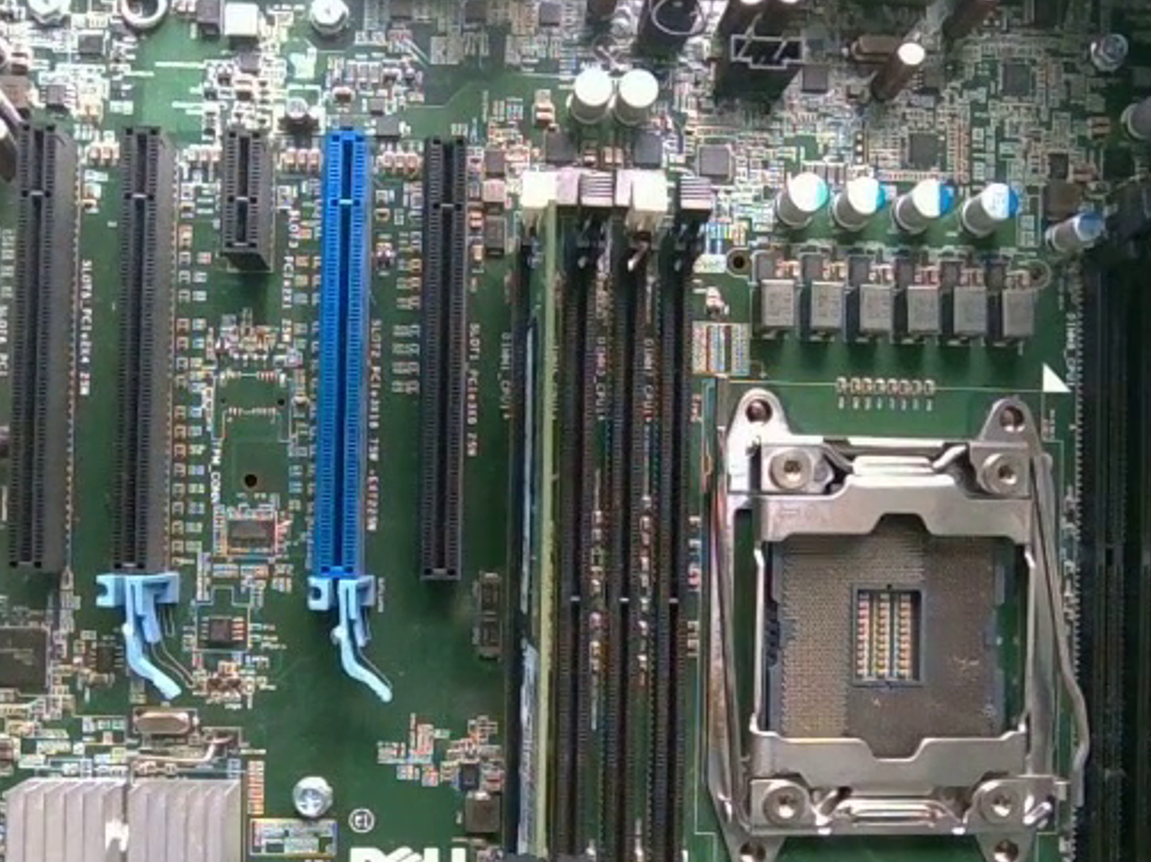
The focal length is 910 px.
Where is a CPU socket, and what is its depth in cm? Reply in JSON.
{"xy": [888, 645], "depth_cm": 19.4}
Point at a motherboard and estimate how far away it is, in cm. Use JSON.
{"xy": [384, 439], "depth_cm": 19.2}
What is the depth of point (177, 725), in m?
0.188
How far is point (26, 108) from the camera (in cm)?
18.7
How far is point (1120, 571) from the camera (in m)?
0.196
